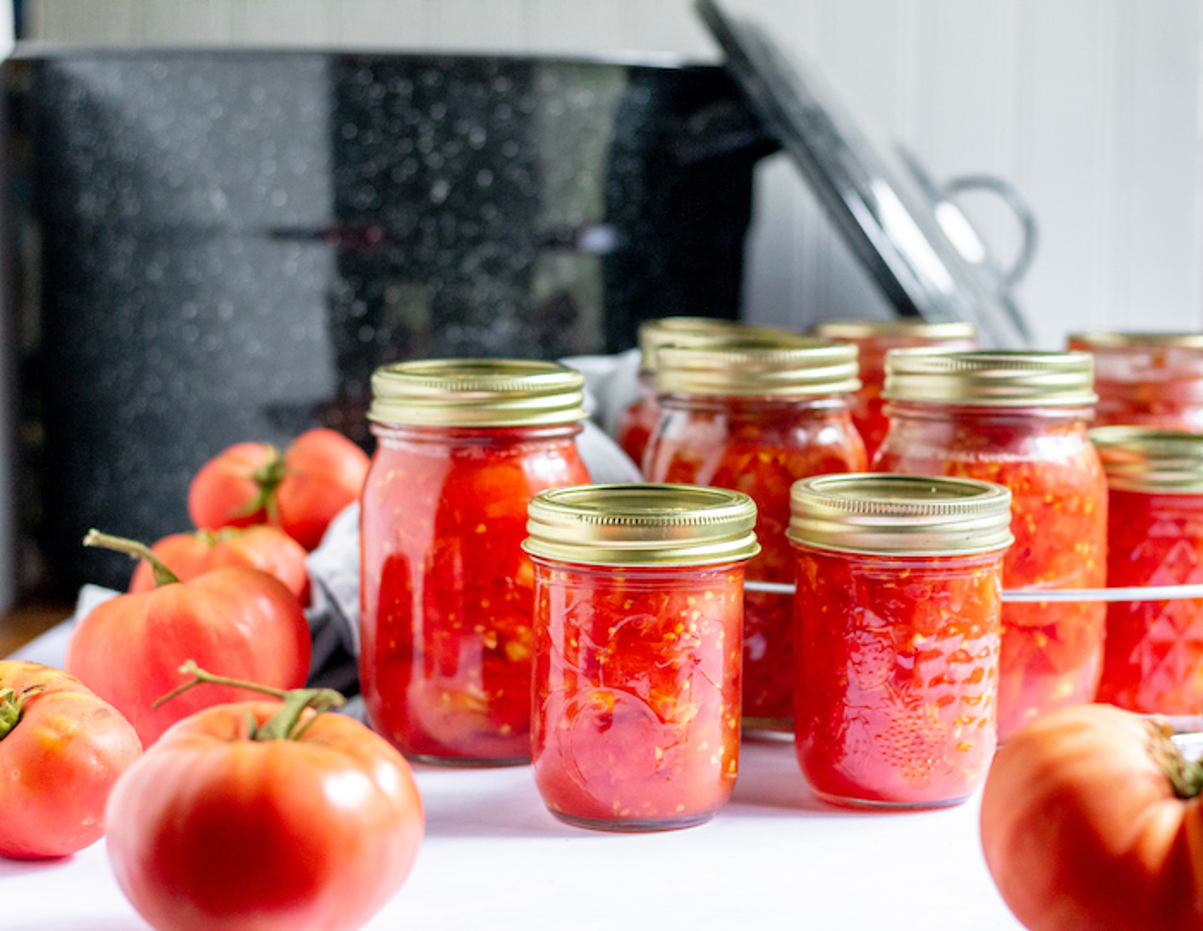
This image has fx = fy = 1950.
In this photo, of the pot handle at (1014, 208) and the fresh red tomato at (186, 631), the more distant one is the pot handle.
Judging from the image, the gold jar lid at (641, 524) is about 6.8 cm long.
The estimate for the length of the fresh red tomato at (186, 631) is 8.0 cm.
